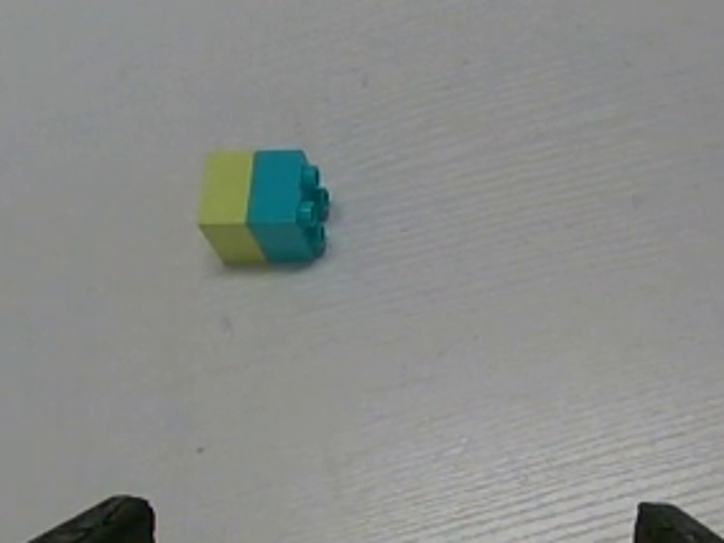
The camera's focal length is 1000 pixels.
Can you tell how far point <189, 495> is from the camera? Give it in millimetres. Approximately 370mm.
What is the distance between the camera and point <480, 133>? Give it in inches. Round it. Approximately 16in.
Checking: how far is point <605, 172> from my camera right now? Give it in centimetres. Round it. Approximately 40cm.
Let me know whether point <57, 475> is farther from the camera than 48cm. No.
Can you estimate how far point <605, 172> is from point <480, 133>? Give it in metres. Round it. Approximately 0.05m.
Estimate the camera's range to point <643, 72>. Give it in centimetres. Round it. Approximately 42cm.
